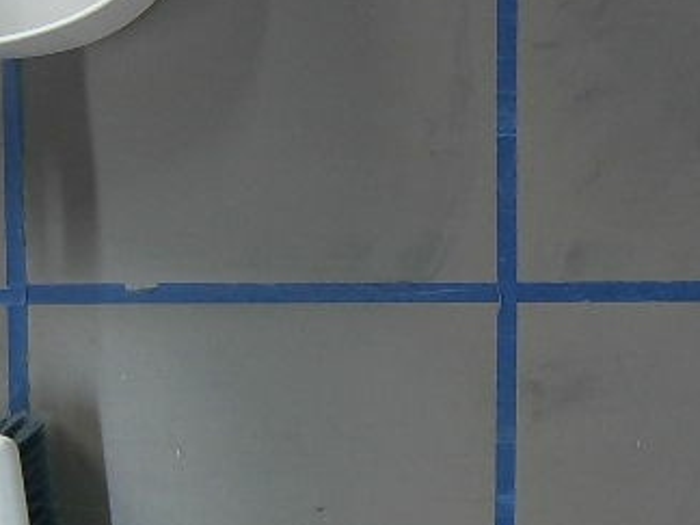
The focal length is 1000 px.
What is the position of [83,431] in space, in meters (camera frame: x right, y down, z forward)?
(-0.135, 0.085, 0.506)

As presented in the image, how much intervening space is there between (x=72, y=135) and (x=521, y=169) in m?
0.223

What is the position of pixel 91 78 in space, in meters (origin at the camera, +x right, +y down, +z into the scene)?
(-0.127, -0.090, 0.506)

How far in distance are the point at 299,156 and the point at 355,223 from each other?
0.141 feet

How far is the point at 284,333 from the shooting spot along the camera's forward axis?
49.9 centimetres

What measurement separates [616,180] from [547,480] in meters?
0.153

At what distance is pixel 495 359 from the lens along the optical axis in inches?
19.37

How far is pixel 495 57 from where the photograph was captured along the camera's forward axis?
492 millimetres

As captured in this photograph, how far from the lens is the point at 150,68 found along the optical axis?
50.4 cm

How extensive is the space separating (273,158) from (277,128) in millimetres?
15

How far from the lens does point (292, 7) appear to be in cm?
49.9

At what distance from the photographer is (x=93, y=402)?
0.506 metres

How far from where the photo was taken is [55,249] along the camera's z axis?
506mm

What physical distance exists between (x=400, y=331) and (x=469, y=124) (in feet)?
0.353

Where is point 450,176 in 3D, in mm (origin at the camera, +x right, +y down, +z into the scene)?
(50, -42, 494)

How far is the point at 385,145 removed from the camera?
49.6cm

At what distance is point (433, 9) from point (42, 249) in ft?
0.745

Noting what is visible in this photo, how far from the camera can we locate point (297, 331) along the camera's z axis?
0.499m
